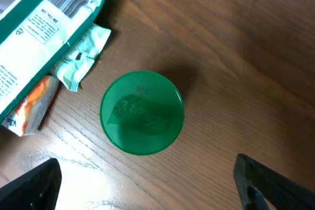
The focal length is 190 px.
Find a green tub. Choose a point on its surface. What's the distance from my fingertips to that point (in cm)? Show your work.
Where the fingertips would meet: at (143, 173), depth ≈ 9.5 cm
Green tub: at (142, 112), depth ≈ 13.5 cm
Ahead = object depth − fingertip depth = 13.5 − 9.5 = 4.0 cm
Right of the fingertips ≈ 0.0 cm
Down from the fingertips ≈ -2.9 cm
Distance = √(ahead² + right² + down²) = √(4.0² + 0.0² + (-2.9)²) = 4.9 cm
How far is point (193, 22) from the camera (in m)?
0.226
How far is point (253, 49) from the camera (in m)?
0.223
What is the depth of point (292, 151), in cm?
22.0
